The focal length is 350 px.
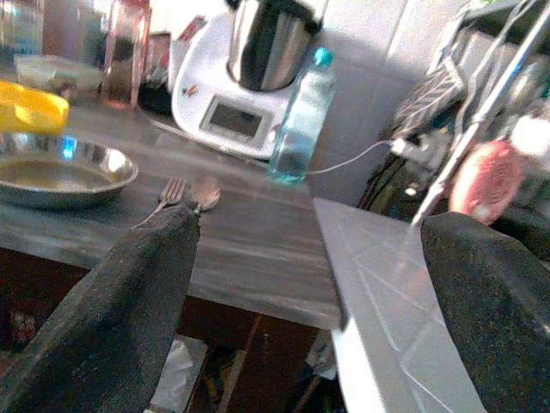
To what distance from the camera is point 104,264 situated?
0.067 m

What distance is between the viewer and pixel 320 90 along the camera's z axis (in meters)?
0.566

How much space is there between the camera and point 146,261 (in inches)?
2.70

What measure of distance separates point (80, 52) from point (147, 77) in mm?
195

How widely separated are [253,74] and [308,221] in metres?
0.331

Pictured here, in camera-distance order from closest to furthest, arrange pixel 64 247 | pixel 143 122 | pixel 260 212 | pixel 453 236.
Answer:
pixel 453 236 → pixel 64 247 → pixel 260 212 → pixel 143 122

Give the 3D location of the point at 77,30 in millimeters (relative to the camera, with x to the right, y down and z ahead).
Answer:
(-474, -406, 831)

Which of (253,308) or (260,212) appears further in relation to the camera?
(260,212)

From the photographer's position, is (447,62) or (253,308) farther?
(447,62)

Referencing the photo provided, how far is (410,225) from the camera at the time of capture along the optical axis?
62.8 cm

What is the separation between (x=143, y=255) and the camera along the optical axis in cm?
7.0

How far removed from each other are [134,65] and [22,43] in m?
0.208

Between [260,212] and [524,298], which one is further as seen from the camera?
[260,212]

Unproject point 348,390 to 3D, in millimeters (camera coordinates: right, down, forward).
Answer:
(57, 147, 266)

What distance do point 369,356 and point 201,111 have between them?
545 mm

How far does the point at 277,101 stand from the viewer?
702mm

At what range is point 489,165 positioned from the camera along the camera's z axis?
0.543 m

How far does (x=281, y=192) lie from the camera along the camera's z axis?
575 mm

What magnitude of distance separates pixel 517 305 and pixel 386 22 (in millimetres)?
970

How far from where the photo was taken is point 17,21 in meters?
0.673

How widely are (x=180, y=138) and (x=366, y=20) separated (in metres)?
0.566

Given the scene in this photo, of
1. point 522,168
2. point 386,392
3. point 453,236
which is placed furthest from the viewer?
point 522,168

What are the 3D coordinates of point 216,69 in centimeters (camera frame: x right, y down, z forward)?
(-12.1, -26.9, 71.4)
